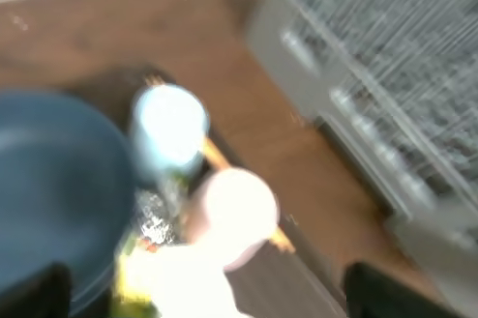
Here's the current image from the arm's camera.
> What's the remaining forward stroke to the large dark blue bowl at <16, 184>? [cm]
18.7 cm.
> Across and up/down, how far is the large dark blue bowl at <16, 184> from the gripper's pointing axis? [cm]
Left: 18.2 cm; down: 7.2 cm.
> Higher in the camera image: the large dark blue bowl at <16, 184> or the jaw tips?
The large dark blue bowl at <16, 184>.
